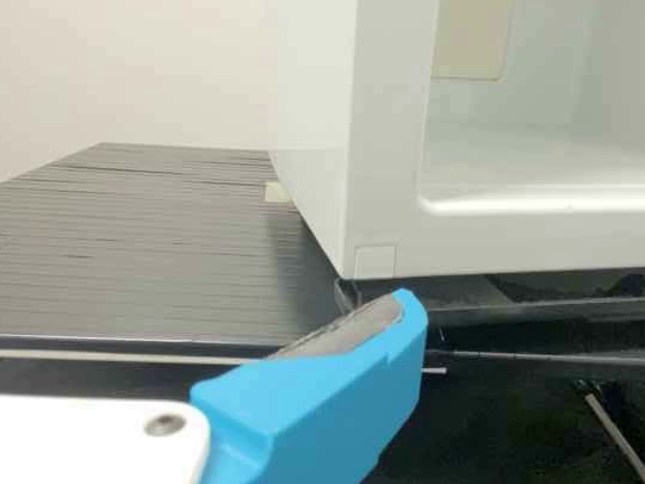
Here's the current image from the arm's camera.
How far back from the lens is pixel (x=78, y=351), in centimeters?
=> 30.3 centimeters
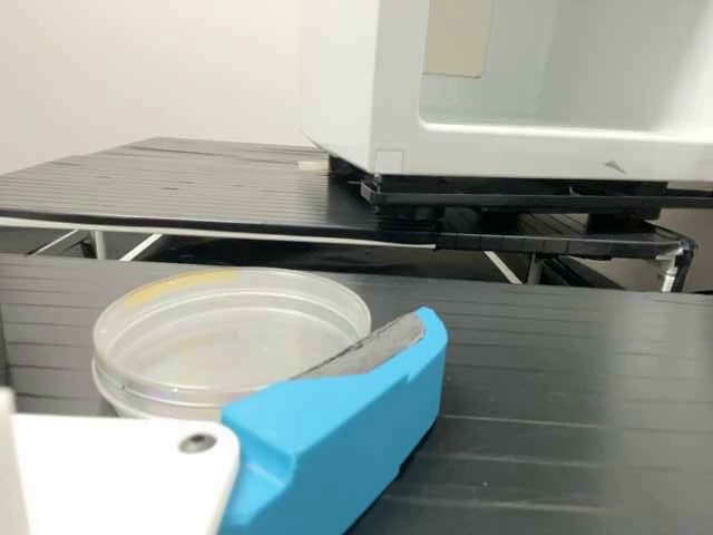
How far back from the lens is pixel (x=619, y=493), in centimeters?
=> 14.1 centimeters
